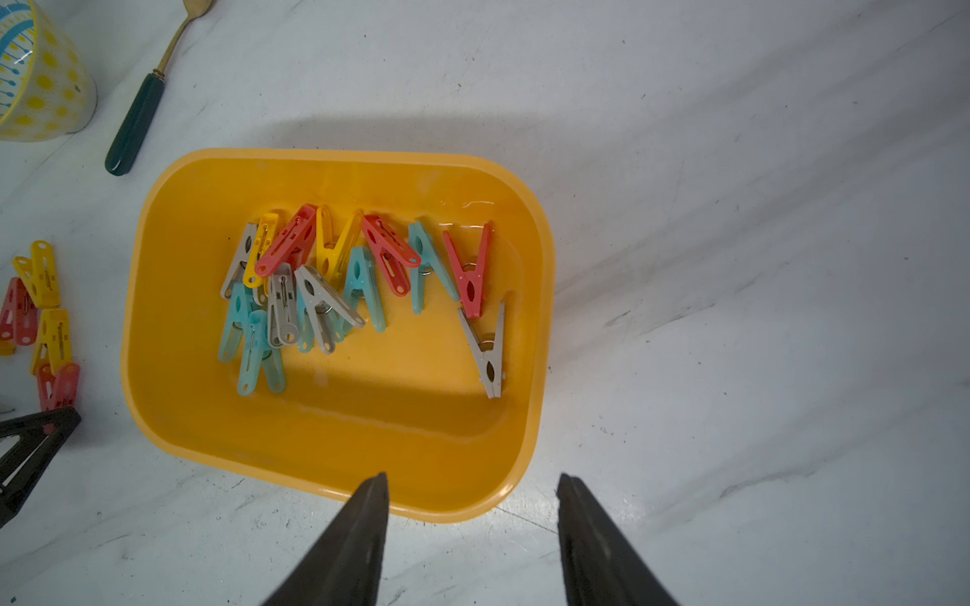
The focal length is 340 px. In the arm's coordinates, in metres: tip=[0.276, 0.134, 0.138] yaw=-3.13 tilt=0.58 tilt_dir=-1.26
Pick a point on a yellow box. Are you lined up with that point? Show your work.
Yellow box: at (389, 407)
Going straight down, the gripper lands at: (512, 409)
Gap right in the picture: about -0.085 m
Gap up in the picture: about -0.004 m
Picture right, in the arm's axes = (cos(yaw), sin(yaw)) = (cos(-3.13), sin(-3.13)) = (-1.000, -0.012)
Picture up, in the arm's axes = (-sin(yaw), cos(yaw)) = (0.012, -1.000)
Move = gap right * picture right + gap up * picture up = -0.085 * (-1.000, -0.012) + (-0.004) * (0.012, -1.000) = (0.085, 0.005) m
Goal = tip + move = (0.276, 0.134) + (0.085, 0.005) = (0.361, 0.139) m
Length of the move = sqrt(0.085^2 + 0.005^2) = 0.085 m
Lined up (within 0.02 m)? 0.085 >= 0.02, so no
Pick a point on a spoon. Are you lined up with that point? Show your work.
Spoon: at (129, 137)
Going straight down, the gripper lands at: (512, 409)
Gap right in the picture: about -0.316 m
Gap up in the picture: about 0.192 m
Picture right, in the arm's axes = (cos(yaw), sin(yaw)) = (cos(-3.13), sin(-3.13)) = (-1.000, -0.012)
Picture up, in the arm's axes = (-sin(yaw), cos(yaw)) = (0.012, -1.000)
Move = gap right * picture right + gap up * picture up = -0.316 * (-1.000, -0.012) + 0.192 * (0.012, -1.000) = (0.318, -0.188) m
Goal = tip + move = (0.276, 0.134) + (0.318, -0.188) = (0.594, -0.054) m
Length of the move = sqrt(0.318^2 + (-0.188)^2) = 0.369 m
Lined up (within 0.02 m)? 0.369 >= 0.02, so no
